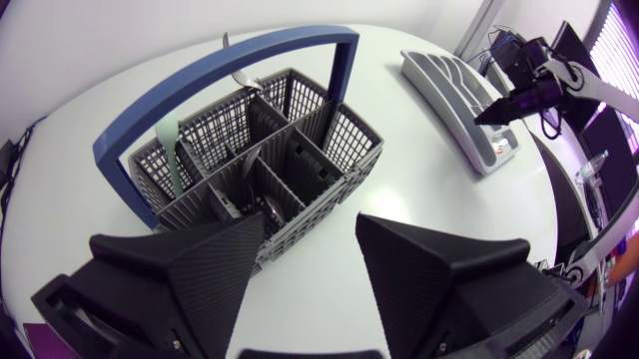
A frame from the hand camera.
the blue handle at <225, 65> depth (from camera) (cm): 10.5
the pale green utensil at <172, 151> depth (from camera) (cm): 20.0
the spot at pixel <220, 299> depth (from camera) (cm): 6.2
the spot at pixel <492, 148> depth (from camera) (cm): 38.9
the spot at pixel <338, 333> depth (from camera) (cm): 21.6
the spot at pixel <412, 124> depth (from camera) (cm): 42.4
